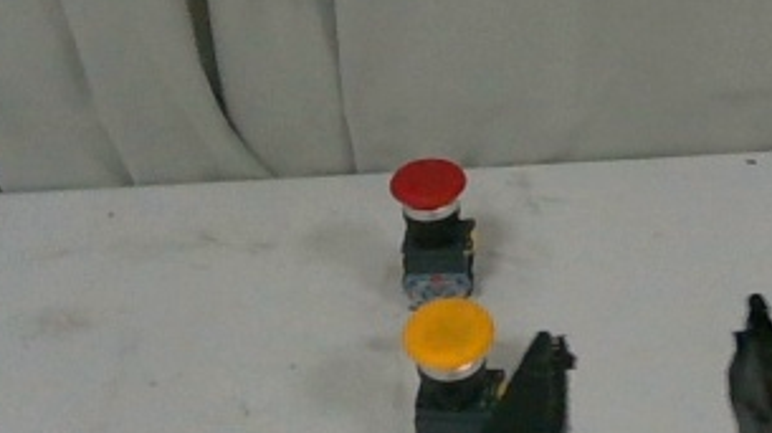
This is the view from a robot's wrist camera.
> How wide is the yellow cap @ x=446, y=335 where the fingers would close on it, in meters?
The yellow cap @ x=446, y=335: about 0.036 meters.
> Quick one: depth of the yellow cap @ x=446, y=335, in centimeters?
I'd say 41.0 centimeters.
